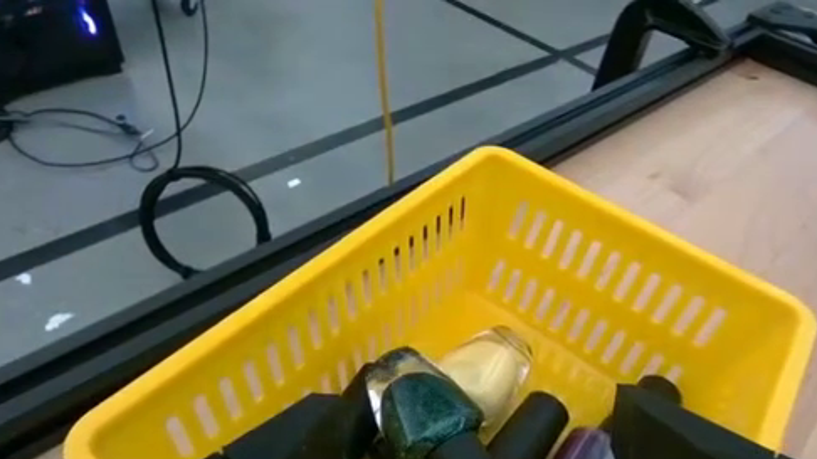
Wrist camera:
Suppose the yellow tray @ [590, 253] and a cup placed at the exact middle of the image trade positions. Which way does the yellow tray @ [590, 253] travel, left or right?
Answer: left
A card covers exactly one half of the image, left or right. Which half must it be if the part of the yellow tray @ [590, 253] is hidden?
Answer: right
If the robot kept only the left half of the image, would the part of the yellow basket @ [622, 276] still be visible?
Answer: no
